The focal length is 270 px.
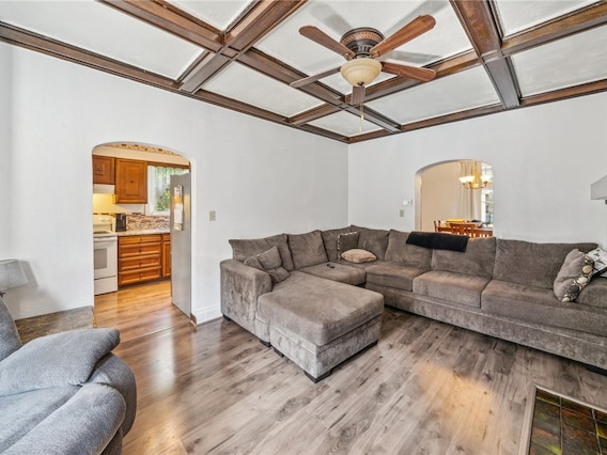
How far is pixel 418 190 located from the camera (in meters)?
4.52

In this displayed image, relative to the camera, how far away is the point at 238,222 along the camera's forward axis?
12.2 ft

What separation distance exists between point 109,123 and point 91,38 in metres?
0.71

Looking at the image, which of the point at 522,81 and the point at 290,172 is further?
the point at 290,172

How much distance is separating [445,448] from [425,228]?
19.2ft

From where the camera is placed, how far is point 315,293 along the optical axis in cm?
272

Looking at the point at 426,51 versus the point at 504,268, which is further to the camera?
the point at 504,268

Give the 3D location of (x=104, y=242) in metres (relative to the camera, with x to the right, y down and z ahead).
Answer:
(-3.08, 0.24, 4.37)

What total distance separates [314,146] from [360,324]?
3225mm

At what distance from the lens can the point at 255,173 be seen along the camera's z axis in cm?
388

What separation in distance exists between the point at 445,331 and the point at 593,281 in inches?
55.1

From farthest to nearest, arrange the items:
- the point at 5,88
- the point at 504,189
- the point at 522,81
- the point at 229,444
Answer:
the point at 504,189
the point at 522,81
the point at 5,88
the point at 229,444

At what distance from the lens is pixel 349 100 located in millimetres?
3294

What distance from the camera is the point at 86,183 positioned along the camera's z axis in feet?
8.54

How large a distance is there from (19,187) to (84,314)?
115 centimetres

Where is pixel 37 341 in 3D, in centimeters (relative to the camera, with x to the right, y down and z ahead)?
(-140, 60, 151)

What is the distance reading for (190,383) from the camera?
7.28 ft

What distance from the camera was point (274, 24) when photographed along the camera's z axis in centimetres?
191

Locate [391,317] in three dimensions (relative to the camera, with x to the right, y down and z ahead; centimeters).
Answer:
(113, 114, 340)

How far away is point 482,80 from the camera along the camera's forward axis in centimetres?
275

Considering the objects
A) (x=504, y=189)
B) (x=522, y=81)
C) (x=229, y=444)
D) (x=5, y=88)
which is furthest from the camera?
(x=504, y=189)

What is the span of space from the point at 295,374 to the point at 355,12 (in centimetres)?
278

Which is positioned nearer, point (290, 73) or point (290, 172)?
point (290, 73)
